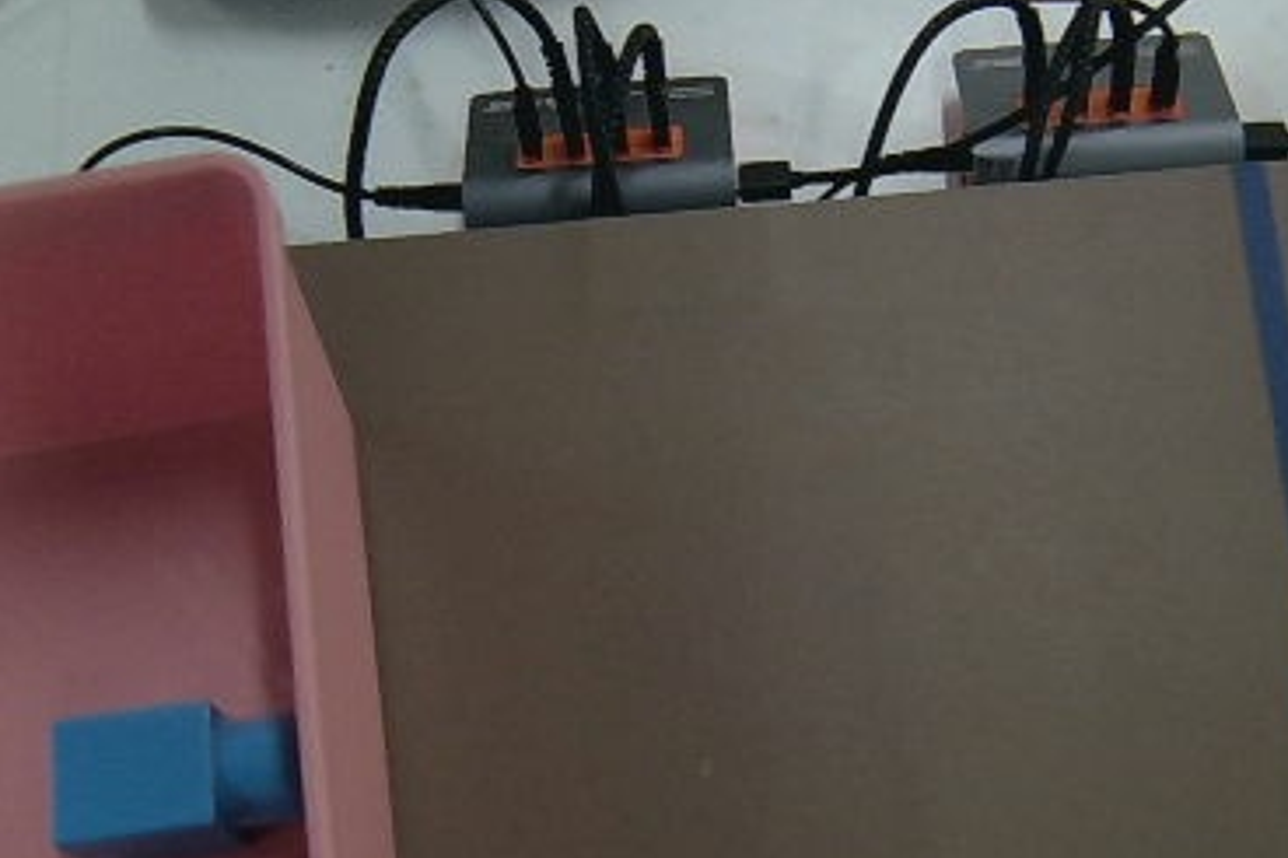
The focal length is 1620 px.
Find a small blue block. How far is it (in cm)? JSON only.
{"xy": [183, 779], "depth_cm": 37.9}
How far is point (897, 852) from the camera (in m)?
0.41
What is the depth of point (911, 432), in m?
0.44
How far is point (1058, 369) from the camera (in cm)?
44.9
